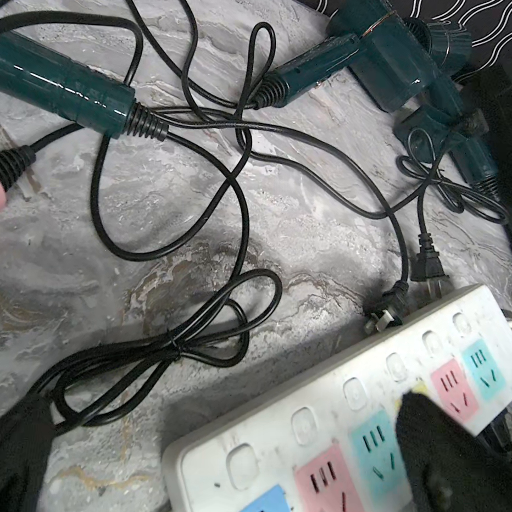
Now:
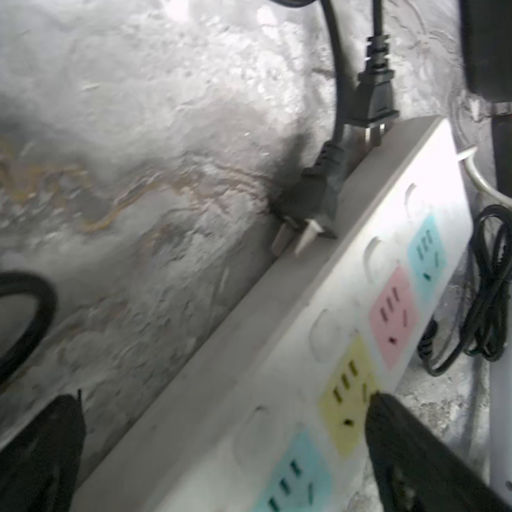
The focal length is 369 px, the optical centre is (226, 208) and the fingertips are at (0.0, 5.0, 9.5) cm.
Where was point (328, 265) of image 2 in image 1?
[394, 332]
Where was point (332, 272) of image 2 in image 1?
[396, 335]
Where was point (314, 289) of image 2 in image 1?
[384, 340]
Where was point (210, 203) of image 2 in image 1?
[331, 298]
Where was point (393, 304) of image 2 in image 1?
[452, 382]
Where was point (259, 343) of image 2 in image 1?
[350, 358]
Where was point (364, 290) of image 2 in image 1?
[425, 357]
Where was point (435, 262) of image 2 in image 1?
[492, 376]
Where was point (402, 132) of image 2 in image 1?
[455, 291]
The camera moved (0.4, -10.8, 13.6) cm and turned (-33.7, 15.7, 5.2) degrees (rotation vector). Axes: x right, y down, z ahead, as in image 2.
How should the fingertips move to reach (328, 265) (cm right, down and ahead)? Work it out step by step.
Same point in image 1: (394, 332)
Lens distortion: small
Without the rotation = (394, 332) rotated by (33.7, -15.7, -5.2) degrees = (280, 96)
Disparity in y = 96 - 265 = -169 px
Pixels from centre = 96 - 208 = -112 px
Depth = (focal length · move down - pixels from centre · move ahead) / disparity = (369 · (-10.8) - (-112) · 13.6) / (-169) = (-3985.2 - (-1523.2)) / (-169) = -2462 / (-169) = 14.6 cm
Right of the camera ≈ 4.0 cm
Down from the camera ≈ 2.1 cm
From the fingertips = (right, down, depth) - fingertips = (4.0, 2.1, 14.6) - (0.0, 5.0, 9.5) = (4.0, -2.9, 5.1) cm
Between the fingers? no
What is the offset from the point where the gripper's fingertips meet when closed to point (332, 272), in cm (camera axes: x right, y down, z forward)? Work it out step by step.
Same point in image 1: (396, 335)
Lens distortion: small
Without the rotation = (396, 335) rotated by (33.7, -15.7, -5.2) degrees = (281, 99)
Disparity in y = 99 - 272 = -173 px
Pixels from centre = 99 - 208 = -109 px
Depth = (focal length · move down - pixels from centre · move ahead) / disparity = (369 · (-10.8) - (-109) · 13.6) / (-173) = (-3985.2 - (-1482.4)) / (-173) = -2502.8 / (-173) = 14.5 cm
Right of the camera ≈ 4.2 cm
Down from the camera ≈ 2.3 cm
From the fingertips = (right, down, depth) - fingertips = (4.2, 2.3, 14.5) - (0.0, 5.0, 9.5) = (4.2, -2.7, 5.0) cm
Between the fingers? no
